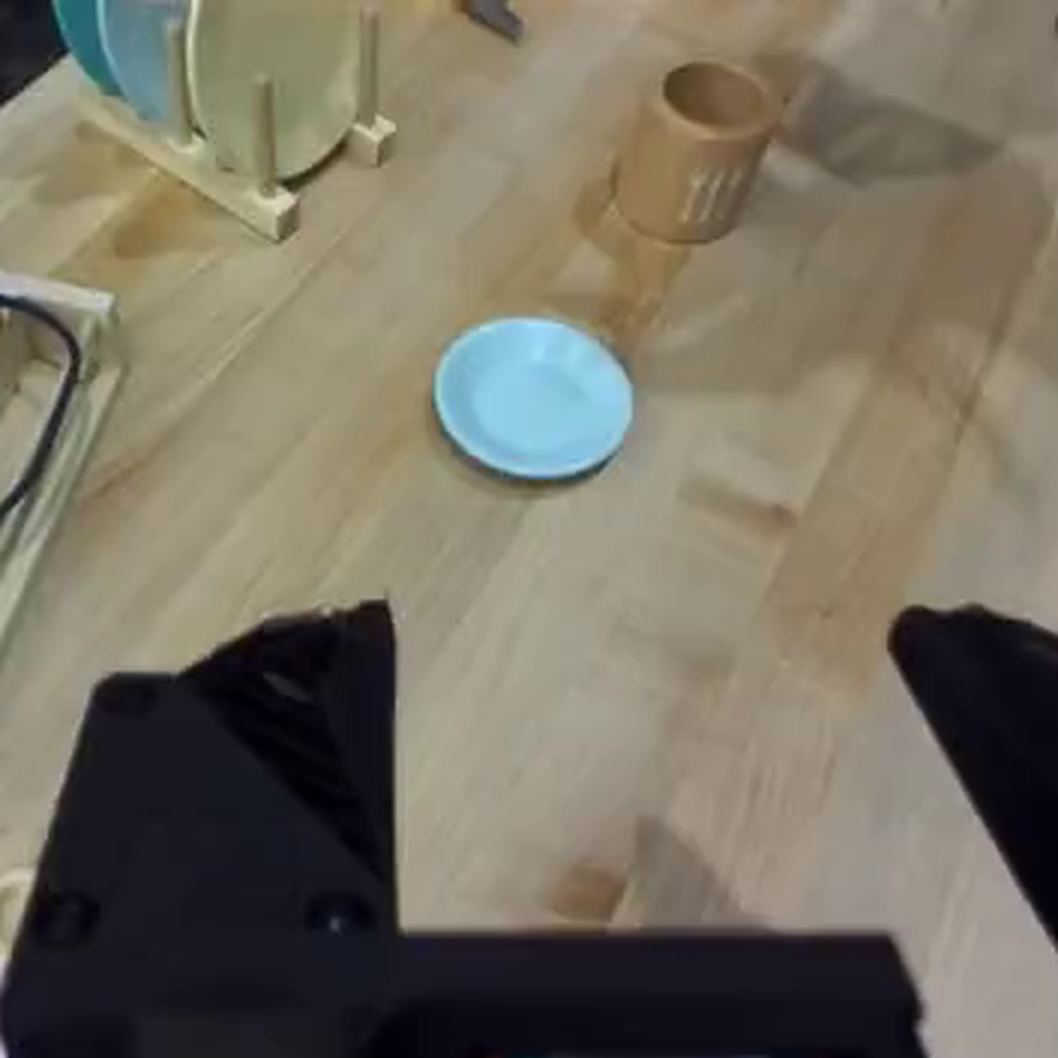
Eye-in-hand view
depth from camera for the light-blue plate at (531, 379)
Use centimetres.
44.7 centimetres.
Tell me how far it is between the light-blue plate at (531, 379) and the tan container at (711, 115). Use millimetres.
156 millimetres.
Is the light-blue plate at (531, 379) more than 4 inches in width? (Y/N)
N.
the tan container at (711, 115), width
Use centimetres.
5.6 centimetres.
